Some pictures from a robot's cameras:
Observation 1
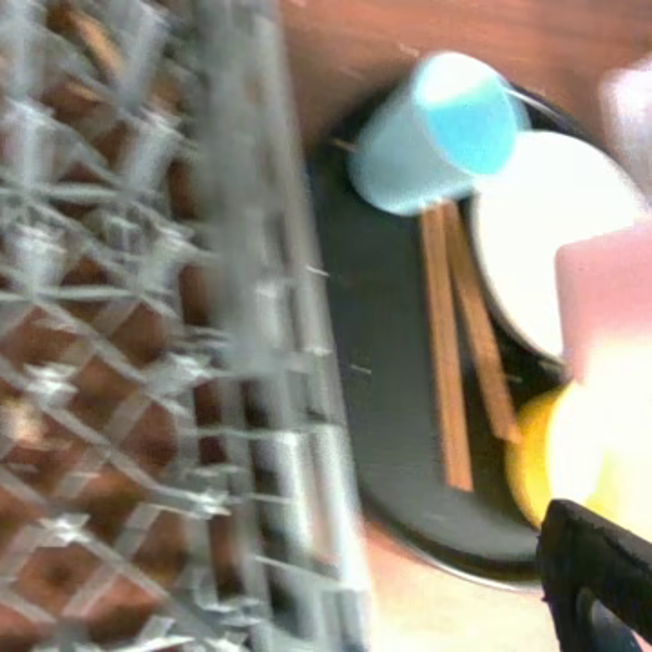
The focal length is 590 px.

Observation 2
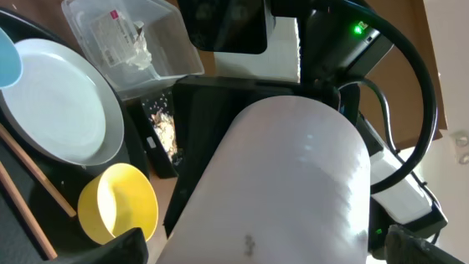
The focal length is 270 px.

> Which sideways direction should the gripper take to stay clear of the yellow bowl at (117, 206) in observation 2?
Right
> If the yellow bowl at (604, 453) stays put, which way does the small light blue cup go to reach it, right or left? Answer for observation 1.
Right
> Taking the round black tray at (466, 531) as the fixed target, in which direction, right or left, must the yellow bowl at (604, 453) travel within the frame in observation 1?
Left
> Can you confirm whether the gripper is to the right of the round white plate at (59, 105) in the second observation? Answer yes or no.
Yes
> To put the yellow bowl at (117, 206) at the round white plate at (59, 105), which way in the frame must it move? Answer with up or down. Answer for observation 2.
Up
